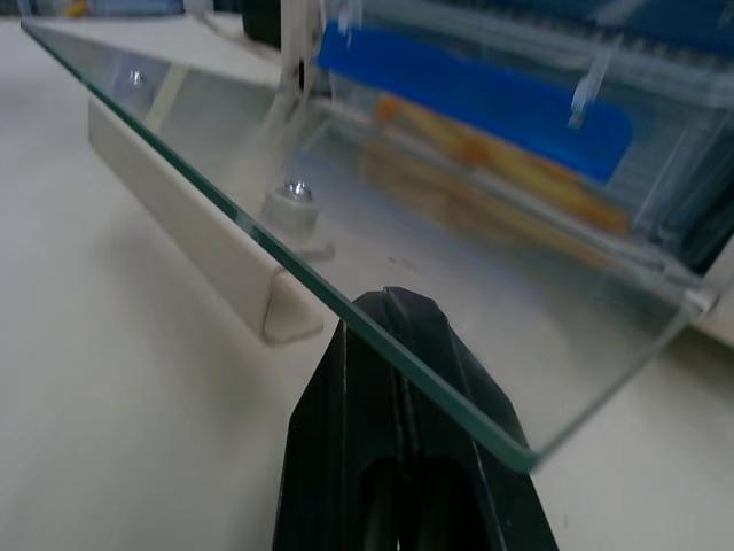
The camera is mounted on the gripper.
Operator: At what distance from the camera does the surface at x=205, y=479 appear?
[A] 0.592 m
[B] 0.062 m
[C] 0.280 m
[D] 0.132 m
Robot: [D]
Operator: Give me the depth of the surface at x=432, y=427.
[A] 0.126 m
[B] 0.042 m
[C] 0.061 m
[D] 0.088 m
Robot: [C]
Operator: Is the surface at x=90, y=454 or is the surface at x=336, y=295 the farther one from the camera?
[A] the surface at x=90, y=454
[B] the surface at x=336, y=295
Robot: [A]
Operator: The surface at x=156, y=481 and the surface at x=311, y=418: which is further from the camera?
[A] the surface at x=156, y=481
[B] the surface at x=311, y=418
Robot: [A]
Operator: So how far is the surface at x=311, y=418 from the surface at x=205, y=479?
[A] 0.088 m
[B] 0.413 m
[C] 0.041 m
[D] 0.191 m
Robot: [A]
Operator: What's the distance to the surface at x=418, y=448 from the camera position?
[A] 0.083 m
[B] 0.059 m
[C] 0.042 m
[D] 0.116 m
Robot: [B]
